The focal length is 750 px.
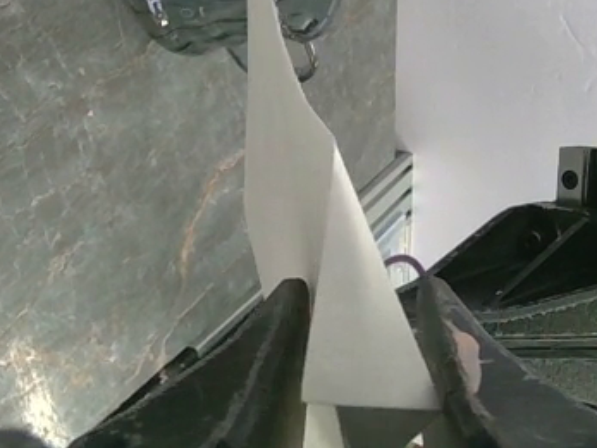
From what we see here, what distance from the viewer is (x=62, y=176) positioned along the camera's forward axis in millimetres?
405

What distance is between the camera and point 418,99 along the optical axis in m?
0.780

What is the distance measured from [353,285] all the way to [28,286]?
0.319 meters

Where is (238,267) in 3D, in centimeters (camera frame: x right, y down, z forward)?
(-4.4, 3.3, 57.5)

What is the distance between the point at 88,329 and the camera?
452 mm

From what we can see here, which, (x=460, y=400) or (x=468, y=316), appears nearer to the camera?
(x=460, y=400)

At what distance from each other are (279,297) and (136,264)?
0.361 meters

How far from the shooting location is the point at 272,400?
0.092 meters

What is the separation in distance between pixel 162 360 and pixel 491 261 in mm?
357

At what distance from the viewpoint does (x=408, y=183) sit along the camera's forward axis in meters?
0.833

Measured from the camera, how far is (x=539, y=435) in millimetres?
72

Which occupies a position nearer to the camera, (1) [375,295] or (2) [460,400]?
(2) [460,400]

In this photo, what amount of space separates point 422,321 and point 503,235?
9.8 cm

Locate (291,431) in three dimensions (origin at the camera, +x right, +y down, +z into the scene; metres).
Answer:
(-0.001, 0.030, 0.110)

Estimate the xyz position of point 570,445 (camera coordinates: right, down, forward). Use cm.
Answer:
(2.5, 2.1, 6.8)

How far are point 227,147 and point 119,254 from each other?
0.114m

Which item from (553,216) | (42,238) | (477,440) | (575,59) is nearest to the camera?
(477,440)

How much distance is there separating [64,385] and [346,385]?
36.5 centimetres

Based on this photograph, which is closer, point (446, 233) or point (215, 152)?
point (215, 152)

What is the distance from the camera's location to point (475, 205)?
2.649ft

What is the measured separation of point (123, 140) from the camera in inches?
17.21

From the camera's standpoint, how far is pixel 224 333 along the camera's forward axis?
22.93 inches

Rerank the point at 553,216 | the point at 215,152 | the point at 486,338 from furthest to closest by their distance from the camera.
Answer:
the point at 215,152 → the point at 553,216 → the point at 486,338
